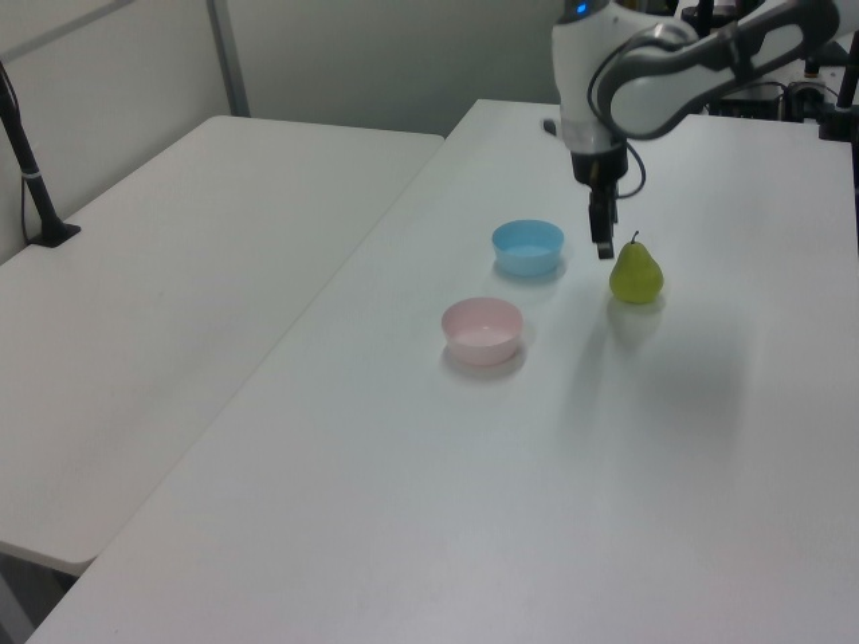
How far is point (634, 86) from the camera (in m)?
0.91
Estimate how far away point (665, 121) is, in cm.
92.9
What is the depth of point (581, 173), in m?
1.12
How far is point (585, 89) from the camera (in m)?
1.02
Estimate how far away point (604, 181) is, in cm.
111.1
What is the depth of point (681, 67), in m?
0.89
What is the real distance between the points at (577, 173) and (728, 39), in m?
0.30
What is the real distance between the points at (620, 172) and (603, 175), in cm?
2.6
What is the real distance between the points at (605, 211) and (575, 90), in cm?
16.9
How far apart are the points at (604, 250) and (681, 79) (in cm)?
31.0
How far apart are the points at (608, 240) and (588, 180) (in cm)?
8.7
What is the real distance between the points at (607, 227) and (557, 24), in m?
0.27
